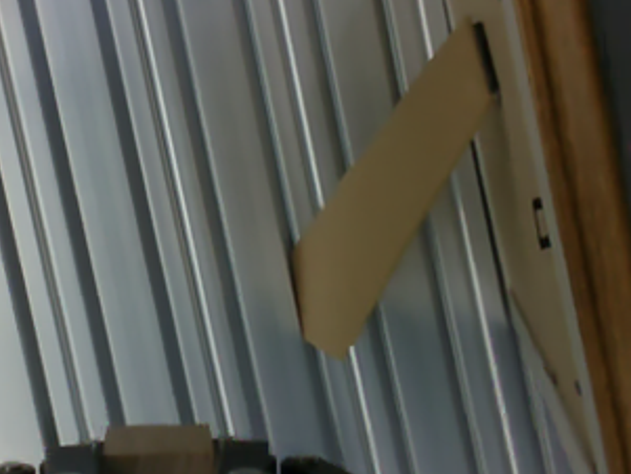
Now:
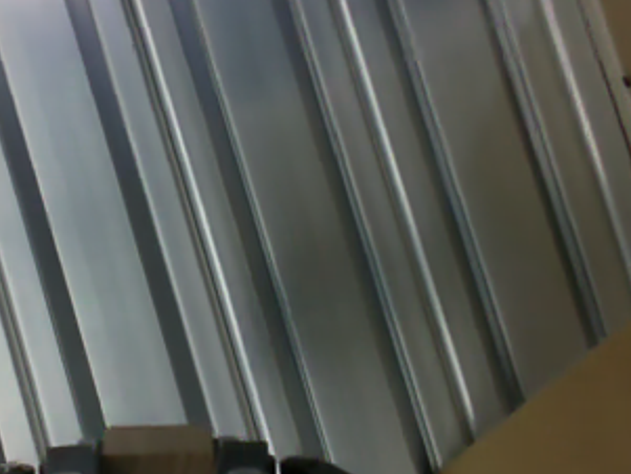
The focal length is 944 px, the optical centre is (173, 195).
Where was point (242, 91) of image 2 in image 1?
out of view
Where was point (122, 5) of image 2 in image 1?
out of view
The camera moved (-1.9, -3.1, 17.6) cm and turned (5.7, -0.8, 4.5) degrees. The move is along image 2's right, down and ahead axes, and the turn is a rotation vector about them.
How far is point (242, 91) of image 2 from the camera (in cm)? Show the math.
Same point in image 1: out of view, so can't triangulate
Depth ~ 37.3 cm
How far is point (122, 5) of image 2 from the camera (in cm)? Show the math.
Same point in image 1: out of view, so can't triangulate
Depth ~ 37.4 cm
